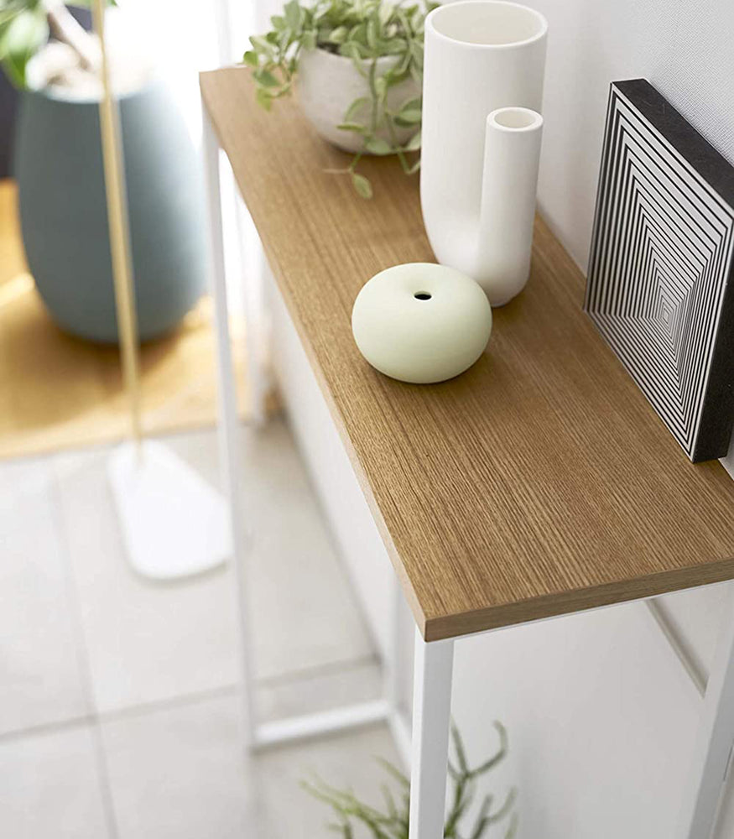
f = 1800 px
[request] how wide would u say the white metal table leg at <226, 414> is
In metres, please.
[reply] about 0.02 m
[request] Along whichever side is longest, how long is the white metal table leg at <226, 414> in metres?
[reply] about 0.75 m
[request] Need to know how long the white ceramic planter at <340, 93> is before moving on. In metres, please.
[reply] about 0.12 m
